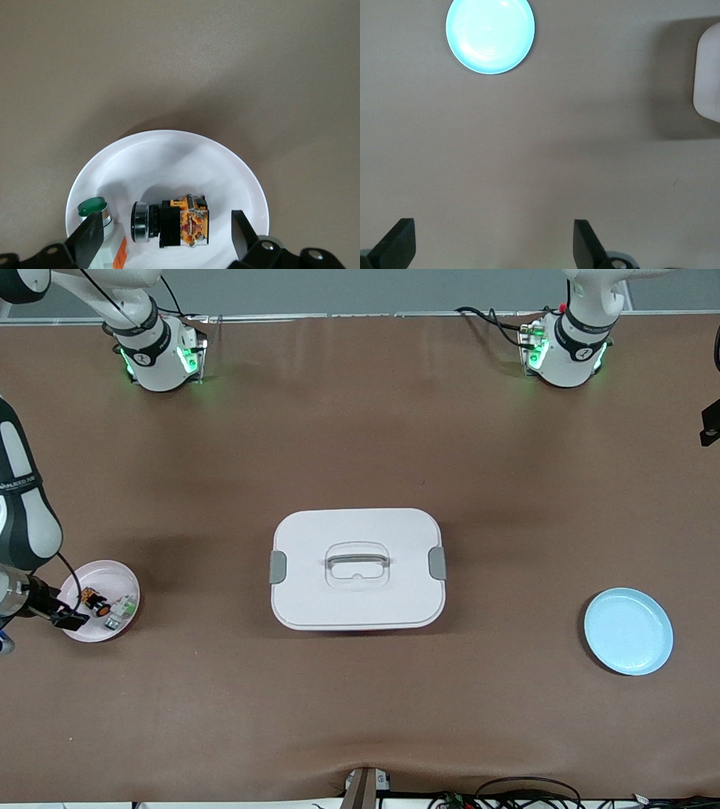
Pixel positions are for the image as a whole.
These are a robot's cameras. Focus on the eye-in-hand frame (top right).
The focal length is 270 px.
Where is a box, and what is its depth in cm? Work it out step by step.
Position in the image: (713, 75)
Edges: (712, 25), (712, 119)
Size in the image = 119 − 25 = 94 px
True size ≈ 18.2 cm
Distance from the camera = focal length × true size / size in the image = 270 × 18.2 / 94 = 52.3 cm
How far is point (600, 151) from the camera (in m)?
0.62
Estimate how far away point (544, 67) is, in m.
0.59
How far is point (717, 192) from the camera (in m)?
0.63
